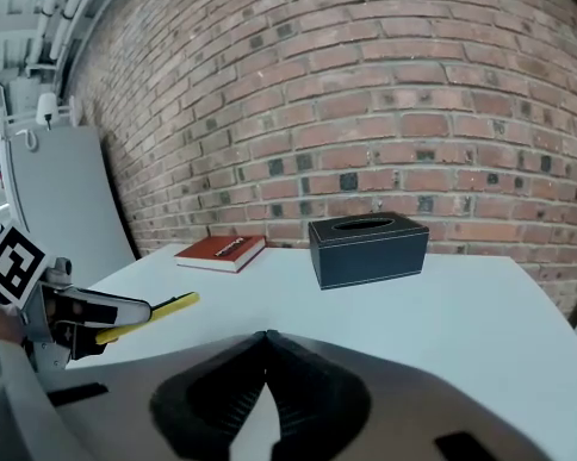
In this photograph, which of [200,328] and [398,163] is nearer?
[200,328]

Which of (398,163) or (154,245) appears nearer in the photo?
(398,163)

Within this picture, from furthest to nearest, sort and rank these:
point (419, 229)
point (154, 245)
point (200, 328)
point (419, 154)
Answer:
point (154, 245) → point (419, 154) → point (419, 229) → point (200, 328)

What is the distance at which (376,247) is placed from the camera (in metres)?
0.284

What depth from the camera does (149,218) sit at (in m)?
0.748

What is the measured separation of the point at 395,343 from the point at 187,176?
27.71 inches

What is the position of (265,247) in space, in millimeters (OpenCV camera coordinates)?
(-70, 51, 542)

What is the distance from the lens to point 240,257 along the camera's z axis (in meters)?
0.418

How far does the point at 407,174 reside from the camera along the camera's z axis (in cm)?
35.6

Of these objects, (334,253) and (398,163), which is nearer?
(334,253)

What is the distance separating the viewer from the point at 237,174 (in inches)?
19.71

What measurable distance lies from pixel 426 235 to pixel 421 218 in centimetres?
12.2

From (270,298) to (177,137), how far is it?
2.009 feet

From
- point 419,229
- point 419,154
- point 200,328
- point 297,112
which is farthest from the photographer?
point 297,112

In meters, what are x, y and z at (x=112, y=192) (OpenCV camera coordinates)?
(-1.105, -0.263, 0.832)

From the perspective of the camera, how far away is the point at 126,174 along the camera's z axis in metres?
0.709

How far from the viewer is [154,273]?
0.464 m

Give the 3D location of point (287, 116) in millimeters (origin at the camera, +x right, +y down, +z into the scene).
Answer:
(3, -276, 398)

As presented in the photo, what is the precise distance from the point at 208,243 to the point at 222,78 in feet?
1.654

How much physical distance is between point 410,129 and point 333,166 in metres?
0.188

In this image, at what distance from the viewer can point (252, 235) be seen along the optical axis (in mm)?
557

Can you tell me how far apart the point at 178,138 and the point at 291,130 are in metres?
0.412

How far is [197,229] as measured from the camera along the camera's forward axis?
640 mm
